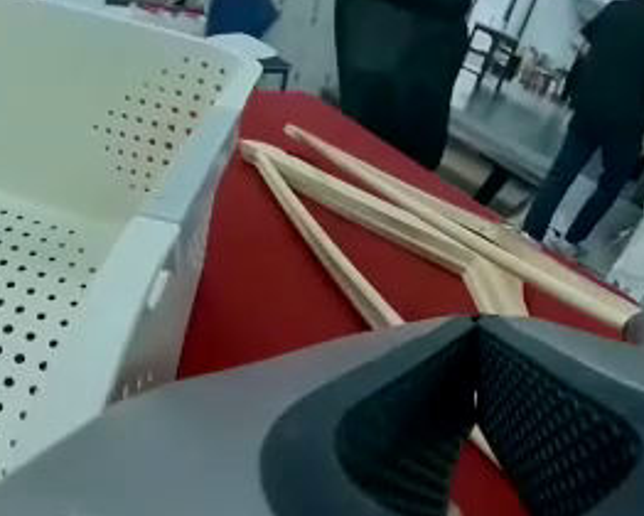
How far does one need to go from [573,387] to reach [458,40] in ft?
3.877

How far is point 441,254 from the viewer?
0.326 meters

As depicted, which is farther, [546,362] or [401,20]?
[401,20]

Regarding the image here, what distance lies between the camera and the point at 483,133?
2564 millimetres

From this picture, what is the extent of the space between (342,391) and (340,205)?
28.1cm

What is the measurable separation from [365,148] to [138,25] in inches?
13.71

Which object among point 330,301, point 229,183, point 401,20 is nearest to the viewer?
point 330,301

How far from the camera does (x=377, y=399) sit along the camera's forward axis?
8.7 centimetres

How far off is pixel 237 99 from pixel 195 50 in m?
0.063

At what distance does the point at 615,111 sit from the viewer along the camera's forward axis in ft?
3.925

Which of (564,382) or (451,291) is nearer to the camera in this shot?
(564,382)

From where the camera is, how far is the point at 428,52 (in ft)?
3.062

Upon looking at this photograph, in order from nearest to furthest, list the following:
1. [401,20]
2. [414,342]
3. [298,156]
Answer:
[414,342], [298,156], [401,20]

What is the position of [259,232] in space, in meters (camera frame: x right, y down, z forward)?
(-0.051, -0.020, 0.325)

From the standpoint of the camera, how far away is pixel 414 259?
13.25 inches

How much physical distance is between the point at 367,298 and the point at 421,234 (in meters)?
0.095

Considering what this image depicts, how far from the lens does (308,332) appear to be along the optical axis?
26.2 cm

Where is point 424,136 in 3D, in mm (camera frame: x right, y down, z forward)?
(298, -365, 1076)

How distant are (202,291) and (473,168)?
7.849 ft

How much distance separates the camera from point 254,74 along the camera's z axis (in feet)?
0.619

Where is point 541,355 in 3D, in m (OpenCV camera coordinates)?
(0.047, 0.025, 0.078)

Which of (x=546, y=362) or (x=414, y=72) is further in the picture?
(x=414, y=72)

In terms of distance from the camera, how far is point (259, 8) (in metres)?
1.971
